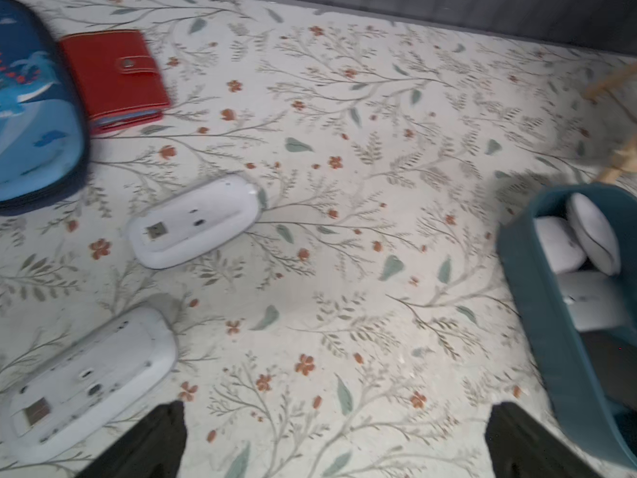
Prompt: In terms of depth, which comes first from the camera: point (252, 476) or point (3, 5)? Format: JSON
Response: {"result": "point (252, 476)"}

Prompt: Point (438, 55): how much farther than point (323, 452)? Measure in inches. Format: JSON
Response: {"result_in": 7.9}

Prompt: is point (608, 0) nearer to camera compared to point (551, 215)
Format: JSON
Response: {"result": false}

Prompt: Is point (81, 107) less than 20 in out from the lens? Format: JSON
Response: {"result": true}

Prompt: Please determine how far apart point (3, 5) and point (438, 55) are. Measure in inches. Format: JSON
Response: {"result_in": 19.4}

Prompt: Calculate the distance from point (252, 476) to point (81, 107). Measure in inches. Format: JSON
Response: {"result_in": 12.9}

